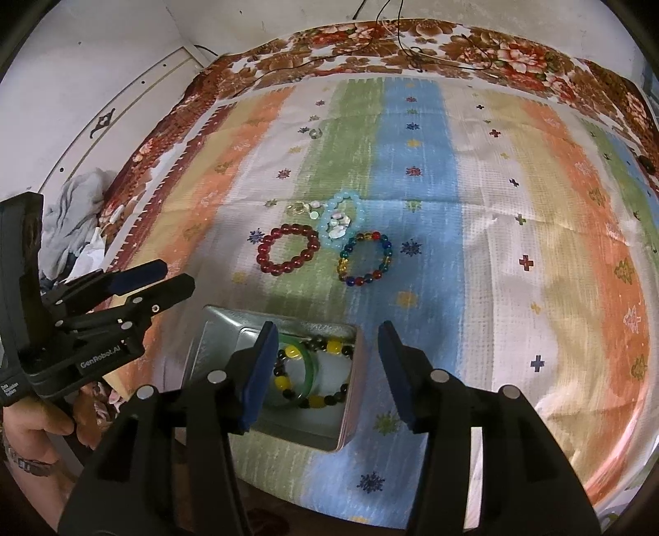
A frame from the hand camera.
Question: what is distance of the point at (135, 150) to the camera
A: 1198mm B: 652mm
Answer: B

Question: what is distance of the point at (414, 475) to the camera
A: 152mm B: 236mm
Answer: A

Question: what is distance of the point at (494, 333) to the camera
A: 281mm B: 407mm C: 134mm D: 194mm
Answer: D

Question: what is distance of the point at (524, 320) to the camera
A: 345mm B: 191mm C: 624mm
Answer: B

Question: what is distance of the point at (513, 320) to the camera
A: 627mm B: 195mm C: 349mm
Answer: B

